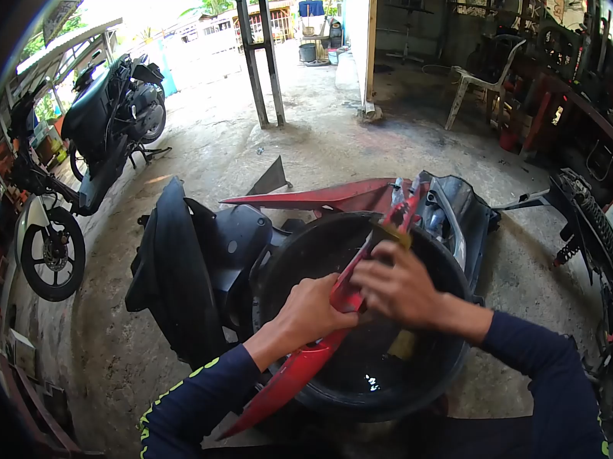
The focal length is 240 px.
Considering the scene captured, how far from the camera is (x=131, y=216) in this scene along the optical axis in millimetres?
1106

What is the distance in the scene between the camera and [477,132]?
1271mm

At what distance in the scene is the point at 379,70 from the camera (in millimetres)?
1934

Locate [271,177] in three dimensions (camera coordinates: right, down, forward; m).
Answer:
(-0.133, -0.194, 0.870)

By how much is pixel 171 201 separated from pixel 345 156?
2.997ft

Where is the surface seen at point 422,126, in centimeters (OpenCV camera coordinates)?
(75.2, -70.1, 132.9)

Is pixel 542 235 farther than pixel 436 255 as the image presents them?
Yes

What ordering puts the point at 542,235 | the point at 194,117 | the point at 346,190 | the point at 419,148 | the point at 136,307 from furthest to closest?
the point at 194,117 > the point at 419,148 > the point at 542,235 > the point at 346,190 > the point at 136,307

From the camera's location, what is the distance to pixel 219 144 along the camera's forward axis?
1.395m

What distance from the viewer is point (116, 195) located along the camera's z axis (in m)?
1.284

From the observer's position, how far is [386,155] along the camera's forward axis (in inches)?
45.29

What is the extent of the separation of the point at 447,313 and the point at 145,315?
949 millimetres

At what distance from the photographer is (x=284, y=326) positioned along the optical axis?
28.3cm

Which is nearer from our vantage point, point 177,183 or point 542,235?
point 177,183

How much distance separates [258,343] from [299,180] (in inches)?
34.30

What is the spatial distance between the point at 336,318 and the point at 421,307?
116mm

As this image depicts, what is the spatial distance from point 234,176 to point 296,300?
972 millimetres

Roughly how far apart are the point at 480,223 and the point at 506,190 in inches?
20.87

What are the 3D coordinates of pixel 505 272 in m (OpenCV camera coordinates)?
(0.773, 0.166, 0.670)

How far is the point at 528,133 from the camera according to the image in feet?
3.144

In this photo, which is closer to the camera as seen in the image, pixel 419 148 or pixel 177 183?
pixel 177 183

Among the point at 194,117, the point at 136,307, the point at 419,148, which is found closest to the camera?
the point at 136,307

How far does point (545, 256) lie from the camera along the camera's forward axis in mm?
668
